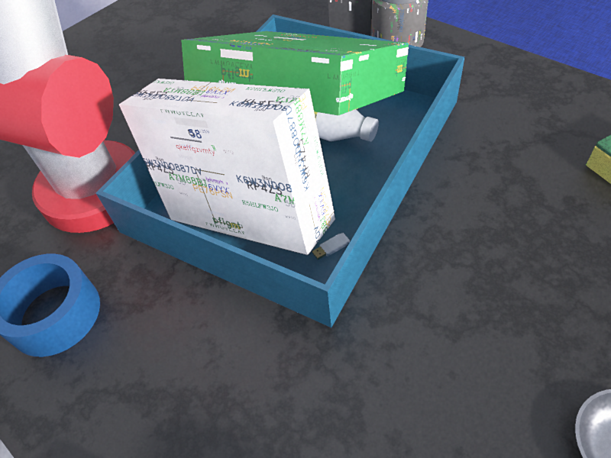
how far is it the USB stick at (331, 246) to pixel (336, 334)
Answer: The distance separating the USB stick at (331, 246) and pixel (336, 334) is roughly 10.8 centimetres.
how far is it the box at (235, 159) to pixel (589, 23)
Answer: The distance separating the box at (235, 159) and pixel (589, 23) is roughly 248.9 centimetres.
how far is it pixel (185, 164) to pixel (111, 208)
Answer: The distance separating pixel (185, 164) and pixel (111, 208) is roughly 12.2 centimetres.
